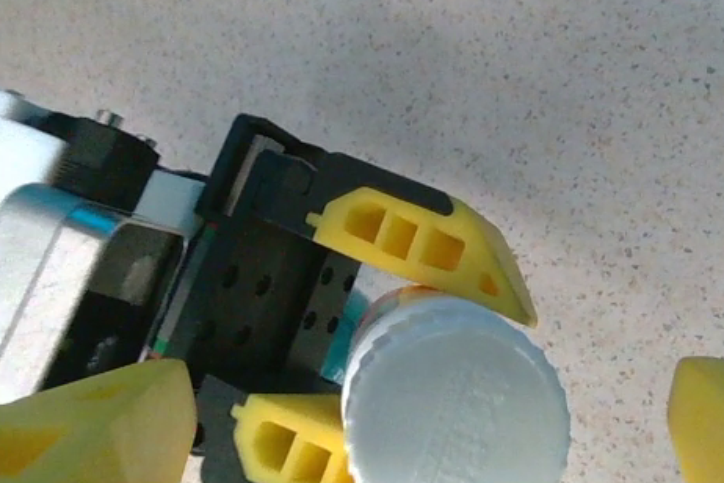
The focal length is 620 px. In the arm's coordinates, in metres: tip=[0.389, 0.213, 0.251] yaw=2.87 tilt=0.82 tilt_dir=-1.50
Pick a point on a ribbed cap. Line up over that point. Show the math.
Ribbed cap: pixel (455, 410)
Going straight down, the gripper lands at: (461, 383)
Offset right in the image ≈ -0.002 m
Offset up in the image ≈ -0.005 m
Image right, in the arm's axes = (cos(yaw), sin(yaw)) = (cos(2.87), sin(2.87)) = (-0.963, 0.268)
Image up, in the arm's axes = (-sin(yaw), cos(yaw)) = (-0.268, -0.963)
Move = offset right × image right + offset up × image up = -0.002 × (-0.963, 0.268) + (-0.005) × (-0.268, -0.963) = (0.003, 0.004) m
Goal = tip + move = (0.389, 0.213) + (0.003, 0.004) = (0.392, 0.217) m
Distance to move = √(0.003² + 0.004²) = 0.005 m
Lined up before moving (within 0.02 m)? 0.005 < 0.02, so yes
